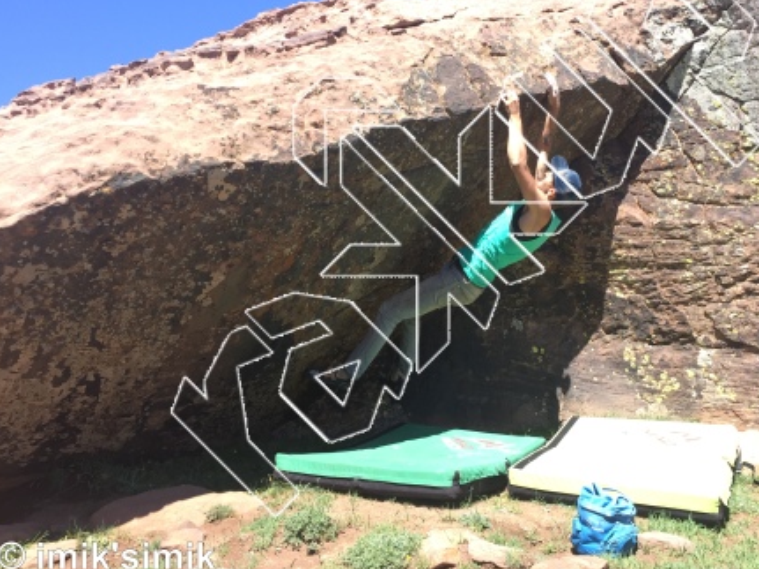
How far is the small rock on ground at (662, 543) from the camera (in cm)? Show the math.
Endpoints: (637, 538), (694, 544)
True size ≈ 30.1 cm
Apparent size = √((694 − 637)² + (544 − 538)²) = 57 px
Focal length ≈ 810 px
Distance from the camera = focal length × true size / apparent size = 810 × 30.1 / 57 = 427.7 cm
